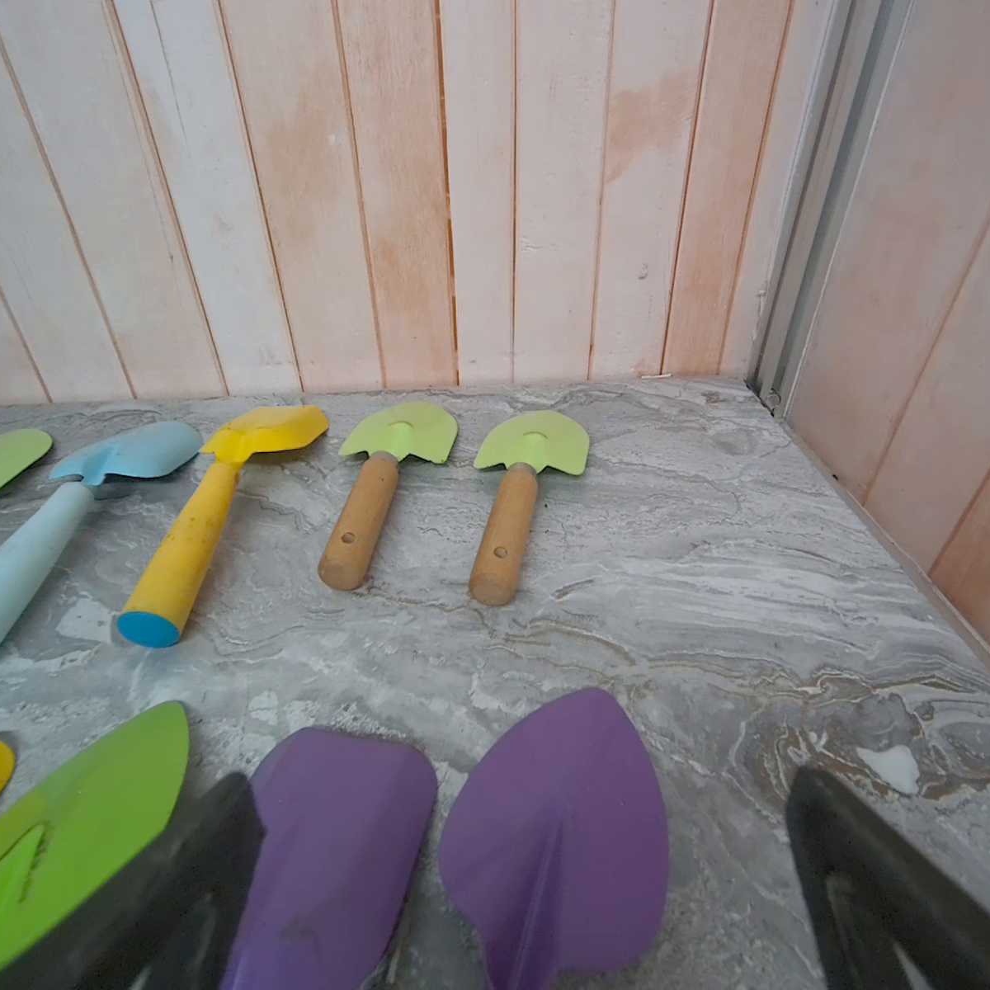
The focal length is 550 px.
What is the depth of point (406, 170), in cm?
40.0
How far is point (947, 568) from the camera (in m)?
0.335
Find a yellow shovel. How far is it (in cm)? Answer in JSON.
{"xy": [274, 427], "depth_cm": 35.2}
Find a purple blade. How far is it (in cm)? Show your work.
Pixel: (554, 836)
Opposite edges: (441, 875), (664, 810)
Size in the image = sqrt((664 - 441)^2 + (875 - 810)^2) = 232 px
Physical size ≈ 7.5 cm
Depth = focal length * physical size / size in the image = 550 * 7.5 / 232 = 17.8 cm
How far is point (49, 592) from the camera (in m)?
0.282
